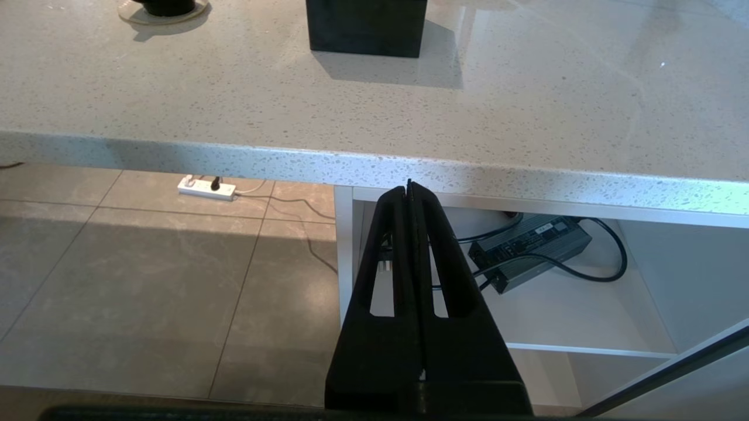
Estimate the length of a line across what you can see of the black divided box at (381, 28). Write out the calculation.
True size: about 12.0 cm
Opposite edges: (308, 28), (422, 28)
Size in the image = 422 - 308 = 114 px
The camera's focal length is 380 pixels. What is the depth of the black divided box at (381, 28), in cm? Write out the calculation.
Distance from the camera = focal length * true size / size in the image = 380 * 12.0 / 114 = 40.0 cm
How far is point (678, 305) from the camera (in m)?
0.634
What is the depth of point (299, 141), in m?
0.311
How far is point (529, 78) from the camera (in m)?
0.382
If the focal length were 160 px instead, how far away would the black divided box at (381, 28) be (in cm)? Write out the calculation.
Distance from the camera = focal length * true size / size in the image = 160 * 12.0 / 114 = 16.8 cm
